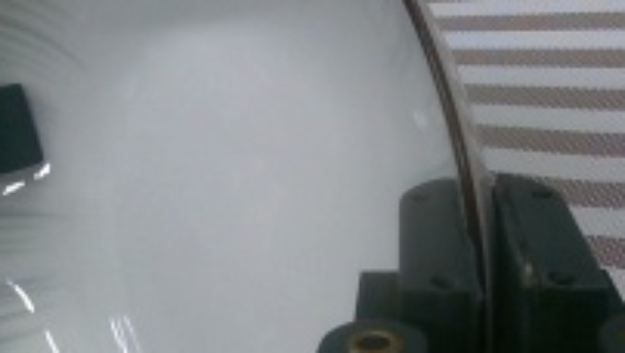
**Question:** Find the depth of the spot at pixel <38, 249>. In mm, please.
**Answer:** About 213 millimeters

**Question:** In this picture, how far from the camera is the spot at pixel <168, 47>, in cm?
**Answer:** About 19 centimeters

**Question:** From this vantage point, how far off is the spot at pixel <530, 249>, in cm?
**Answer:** About 8 centimeters

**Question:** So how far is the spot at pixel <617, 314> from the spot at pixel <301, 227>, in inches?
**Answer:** About 4 inches

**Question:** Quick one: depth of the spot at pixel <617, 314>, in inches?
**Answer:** About 3 inches

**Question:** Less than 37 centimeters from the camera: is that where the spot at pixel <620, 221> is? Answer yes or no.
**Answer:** Yes

